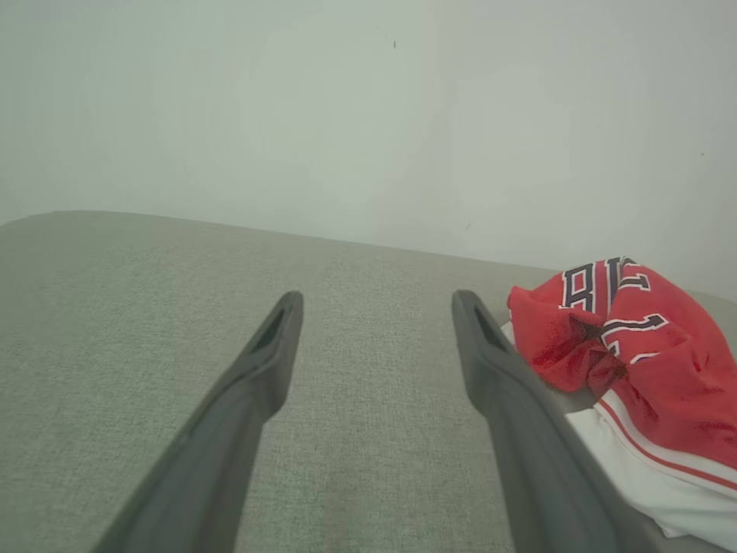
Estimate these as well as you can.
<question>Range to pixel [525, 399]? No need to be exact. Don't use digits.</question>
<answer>seven centimetres</answer>
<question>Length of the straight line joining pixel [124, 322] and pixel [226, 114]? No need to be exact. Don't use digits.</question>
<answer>forty centimetres</answer>
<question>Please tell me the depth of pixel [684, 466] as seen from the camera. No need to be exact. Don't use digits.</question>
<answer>twenty centimetres</answer>
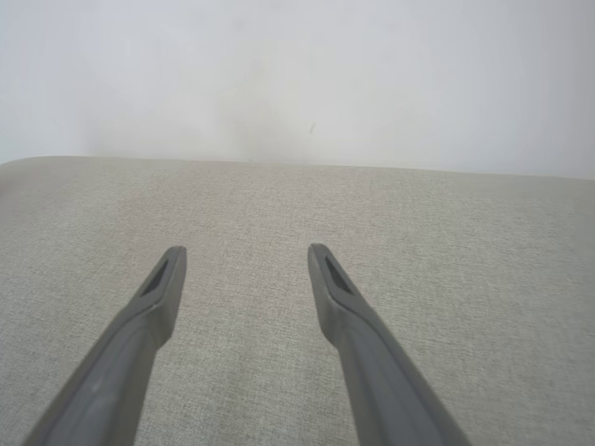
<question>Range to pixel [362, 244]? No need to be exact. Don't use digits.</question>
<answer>twenty-seven centimetres</answer>
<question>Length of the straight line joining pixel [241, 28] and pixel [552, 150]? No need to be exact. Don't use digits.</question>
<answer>fifty-one centimetres</answer>
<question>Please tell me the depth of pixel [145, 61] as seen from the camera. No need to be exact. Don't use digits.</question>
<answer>fifty-two centimetres</answer>
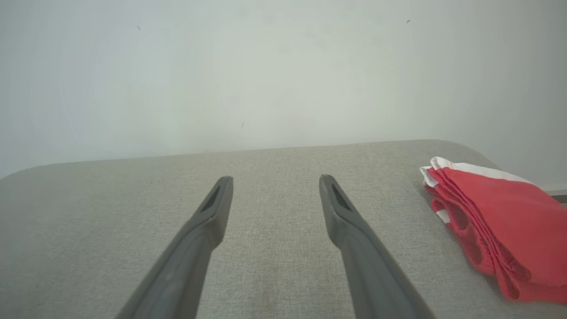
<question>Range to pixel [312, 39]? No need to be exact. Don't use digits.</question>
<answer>forty-six centimetres</answer>
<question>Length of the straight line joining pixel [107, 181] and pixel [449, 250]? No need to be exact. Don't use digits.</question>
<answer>fifty centimetres</answer>
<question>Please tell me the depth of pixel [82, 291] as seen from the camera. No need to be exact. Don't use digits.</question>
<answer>twenty centimetres</answer>
